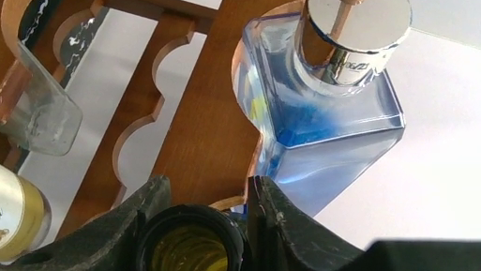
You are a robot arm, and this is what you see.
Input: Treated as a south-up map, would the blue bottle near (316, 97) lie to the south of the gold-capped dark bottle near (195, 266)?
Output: yes
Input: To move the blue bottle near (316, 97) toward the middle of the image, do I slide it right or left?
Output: left
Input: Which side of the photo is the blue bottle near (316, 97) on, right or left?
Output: right
